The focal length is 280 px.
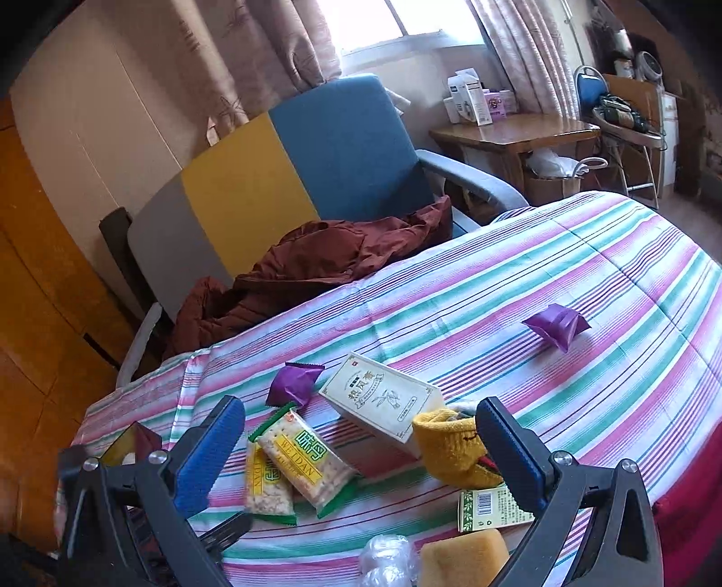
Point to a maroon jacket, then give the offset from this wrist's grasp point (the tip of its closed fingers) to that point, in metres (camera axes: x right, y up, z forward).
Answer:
[307,267], offset (-0.099, 0.128, 0.378)

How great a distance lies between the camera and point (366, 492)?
207 millimetres

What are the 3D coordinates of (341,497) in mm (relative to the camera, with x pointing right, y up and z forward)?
(-15, -158, 205)

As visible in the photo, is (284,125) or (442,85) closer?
(284,125)

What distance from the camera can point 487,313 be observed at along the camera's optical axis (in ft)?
0.948

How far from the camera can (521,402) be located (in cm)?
20.8

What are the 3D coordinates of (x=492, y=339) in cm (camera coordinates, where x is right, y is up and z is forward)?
(13.8, -2.4, 26.5)

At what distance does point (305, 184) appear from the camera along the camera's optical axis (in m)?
0.790

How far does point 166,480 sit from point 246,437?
0.874ft

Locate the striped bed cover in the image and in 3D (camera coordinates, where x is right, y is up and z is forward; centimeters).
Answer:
[542, 294], at (21.4, 2.6, 27.4)

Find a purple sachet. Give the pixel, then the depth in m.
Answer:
(293, 383), 0.291 m

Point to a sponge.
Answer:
[464, 560]

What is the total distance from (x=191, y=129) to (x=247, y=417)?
1159 mm

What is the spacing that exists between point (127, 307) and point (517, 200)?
1833 mm

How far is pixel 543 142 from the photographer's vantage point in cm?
56.7

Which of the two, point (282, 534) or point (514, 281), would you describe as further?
point (514, 281)

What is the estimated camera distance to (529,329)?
0.829ft

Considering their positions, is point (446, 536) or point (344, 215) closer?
point (446, 536)

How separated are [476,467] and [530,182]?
910mm

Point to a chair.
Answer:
[316,171]

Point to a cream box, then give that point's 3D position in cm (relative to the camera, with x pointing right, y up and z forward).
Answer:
(383, 402), at (1.9, -6.8, 21.2)

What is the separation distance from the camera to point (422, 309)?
0.331 metres

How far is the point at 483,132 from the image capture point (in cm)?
72.5
